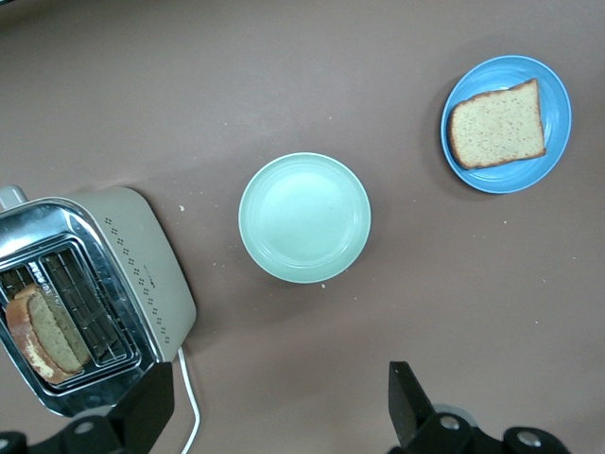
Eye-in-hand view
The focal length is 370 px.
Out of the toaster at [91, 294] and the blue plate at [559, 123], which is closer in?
The toaster is nearer.
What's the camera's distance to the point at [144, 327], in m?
The camera is 0.41 m from the point at [144, 327].
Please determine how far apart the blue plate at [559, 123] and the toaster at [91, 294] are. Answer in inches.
I'd say 27 in.
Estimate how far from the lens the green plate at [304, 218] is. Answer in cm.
Depth: 57 cm.
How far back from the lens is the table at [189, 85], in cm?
Somewhere near 53 cm.
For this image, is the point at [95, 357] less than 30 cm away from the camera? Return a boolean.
false
